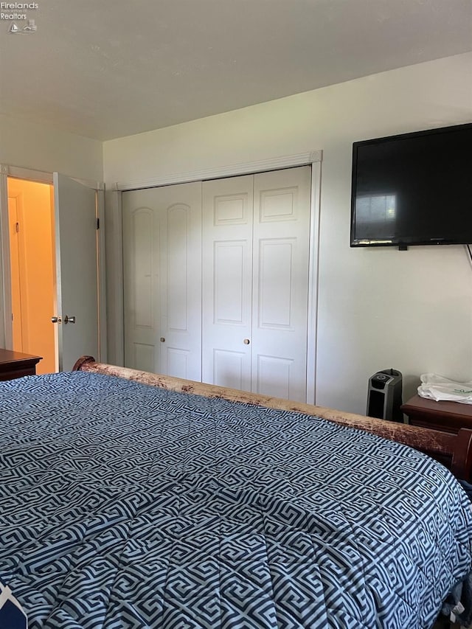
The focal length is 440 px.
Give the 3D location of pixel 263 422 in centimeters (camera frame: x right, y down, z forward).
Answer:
(10, 37, 153)

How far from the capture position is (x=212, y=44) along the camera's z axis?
217cm

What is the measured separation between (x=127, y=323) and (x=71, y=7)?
8.46 feet

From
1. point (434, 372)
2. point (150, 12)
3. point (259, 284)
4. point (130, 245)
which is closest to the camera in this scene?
point (150, 12)

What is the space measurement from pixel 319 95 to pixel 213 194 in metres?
1.02

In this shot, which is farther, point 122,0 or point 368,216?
point 368,216

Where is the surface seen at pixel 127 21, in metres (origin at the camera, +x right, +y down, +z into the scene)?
(-0.48, -1.30, 1.96)

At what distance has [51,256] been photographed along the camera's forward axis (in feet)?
15.8

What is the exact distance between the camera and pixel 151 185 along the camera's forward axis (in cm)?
368

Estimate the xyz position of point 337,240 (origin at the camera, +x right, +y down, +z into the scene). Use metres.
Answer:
(0.63, -0.46, 2.74)

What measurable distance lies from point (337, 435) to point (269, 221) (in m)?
1.96

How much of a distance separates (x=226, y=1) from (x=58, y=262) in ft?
7.22

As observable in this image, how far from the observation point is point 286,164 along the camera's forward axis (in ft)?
9.58

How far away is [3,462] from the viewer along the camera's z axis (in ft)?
3.95

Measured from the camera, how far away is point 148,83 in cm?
264

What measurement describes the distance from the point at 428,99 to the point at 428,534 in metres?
2.22

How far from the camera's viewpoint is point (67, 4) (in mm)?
1843

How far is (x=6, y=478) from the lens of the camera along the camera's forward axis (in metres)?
1.12

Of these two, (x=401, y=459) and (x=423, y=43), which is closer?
(x=401, y=459)

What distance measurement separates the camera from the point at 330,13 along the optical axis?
1.90 meters

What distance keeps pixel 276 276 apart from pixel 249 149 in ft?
2.97

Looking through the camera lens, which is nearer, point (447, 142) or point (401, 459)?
point (401, 459)

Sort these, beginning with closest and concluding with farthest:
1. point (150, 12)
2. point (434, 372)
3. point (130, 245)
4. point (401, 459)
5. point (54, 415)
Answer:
point (401, 459), point (54, 415), point (150, 12), point (434, 372), point (130, 245)
